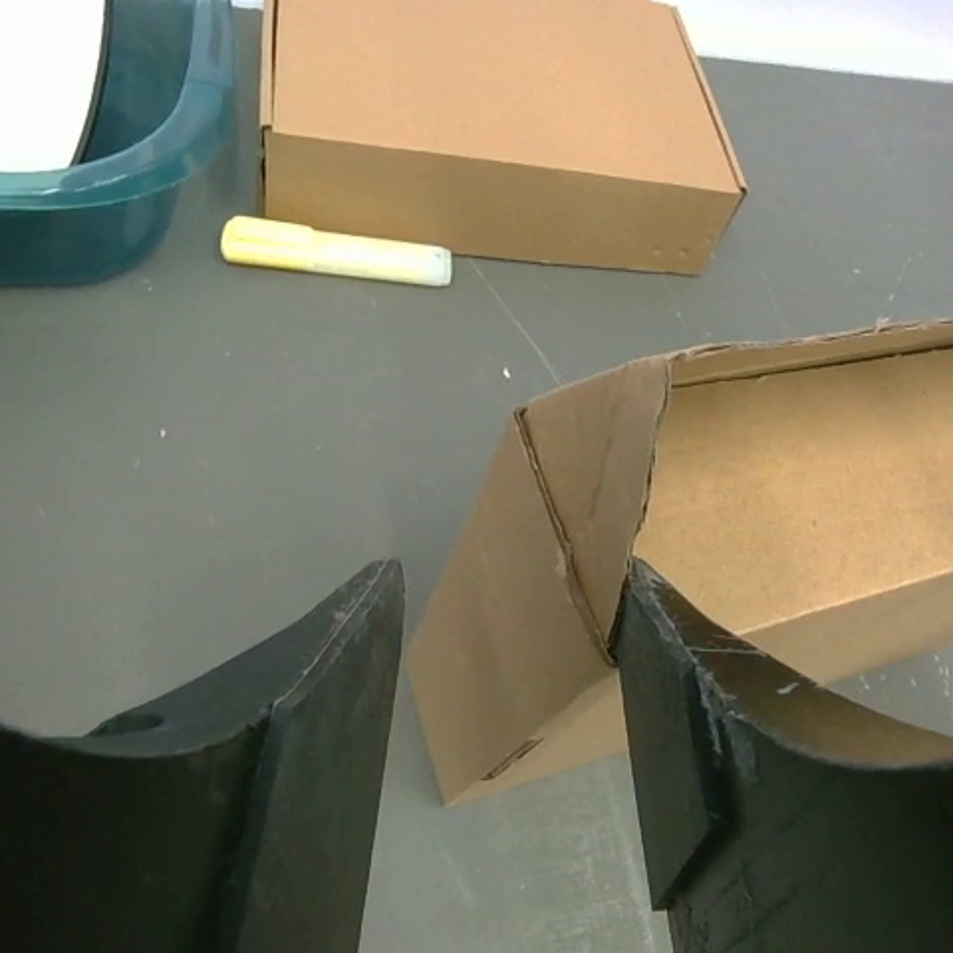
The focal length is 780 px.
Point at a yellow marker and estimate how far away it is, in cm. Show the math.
Pixel: (263, 243)
Edge pixels: (223, 237), (451, 270)
Apparent span = sqrt((451 - 223)**2 + (270 - 237)**2) = 230 px
Physical span ~ 11.6 cm
Depth = focal length * physical span / apparent span = 780 * 11.6 / 230 = 39.3 cm
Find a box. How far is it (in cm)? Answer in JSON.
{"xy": [537, 130], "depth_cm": 41.1}
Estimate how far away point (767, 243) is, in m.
0.51
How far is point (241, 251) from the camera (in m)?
0.39
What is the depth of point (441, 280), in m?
0.42
